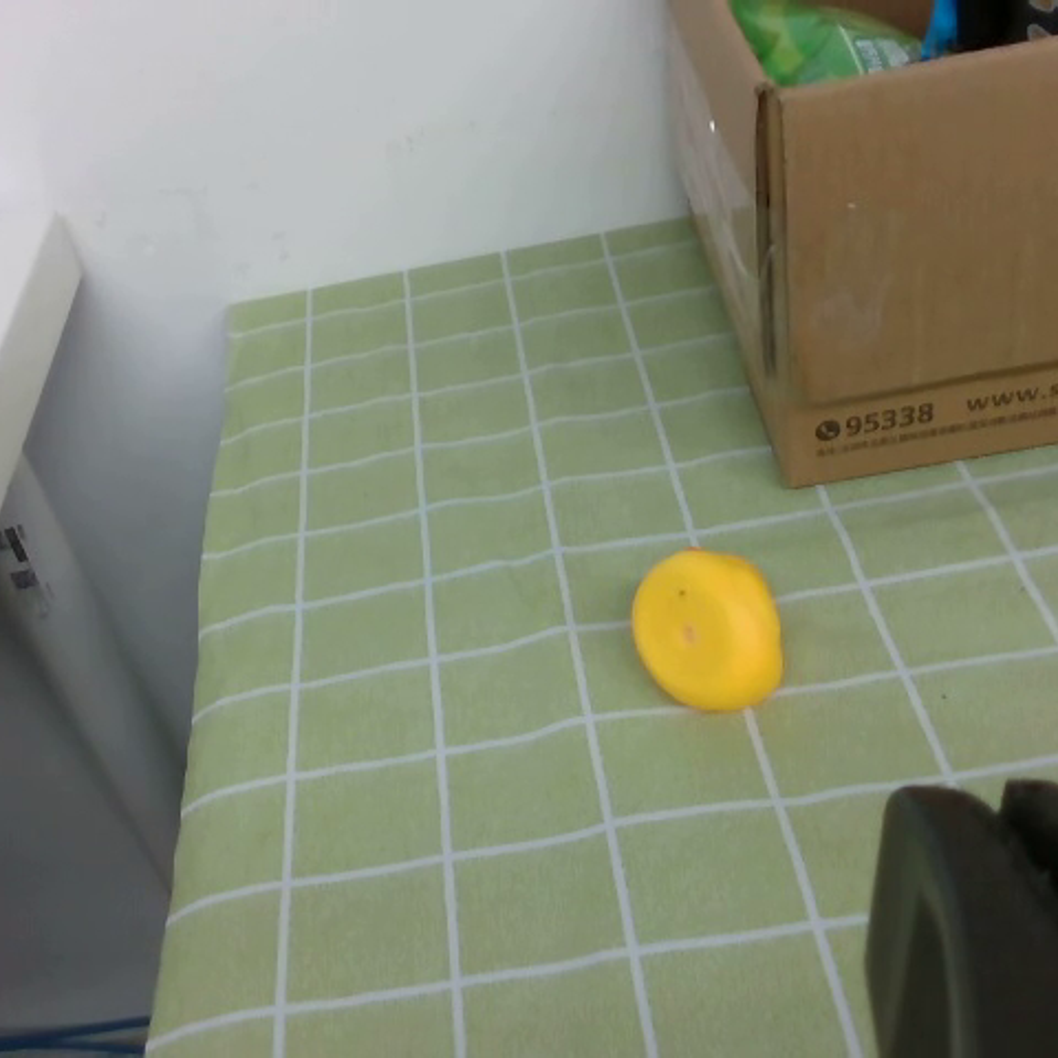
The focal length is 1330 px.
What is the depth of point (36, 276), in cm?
63.7
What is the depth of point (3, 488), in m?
0.550
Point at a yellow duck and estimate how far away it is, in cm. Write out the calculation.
Location: (708, 631)
Edge pixels: (707, 552), (707, 710)
Apparent span = 710 - 552 = 158 px
Real span ≈ 5.0 cm
Depth = focal length · real span / apparent span = 1330 · 5.0 / 158 = 42.1 cm
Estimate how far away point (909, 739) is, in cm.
39.8
